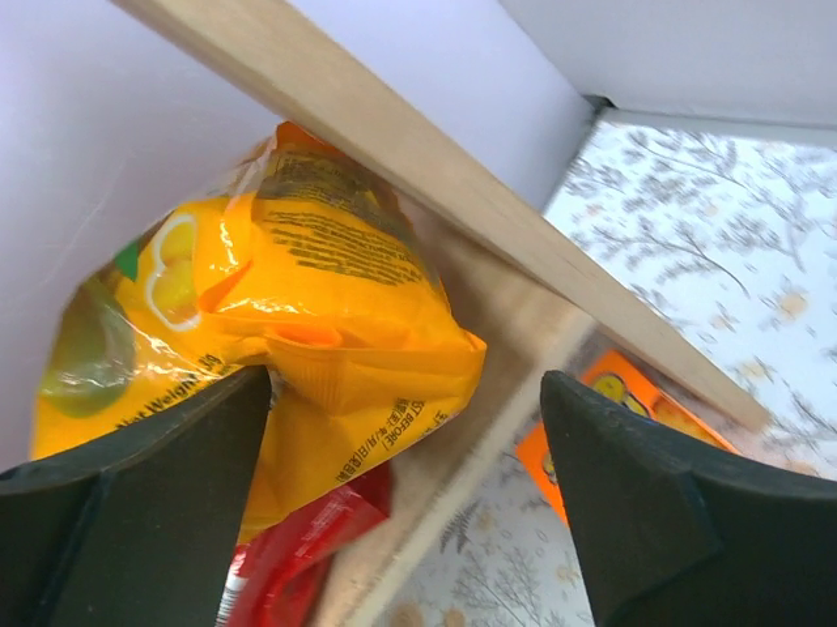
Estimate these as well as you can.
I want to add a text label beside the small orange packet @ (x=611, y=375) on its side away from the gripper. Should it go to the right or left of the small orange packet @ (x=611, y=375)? Right.
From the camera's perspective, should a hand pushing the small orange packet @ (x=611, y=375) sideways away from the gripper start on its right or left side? Left.
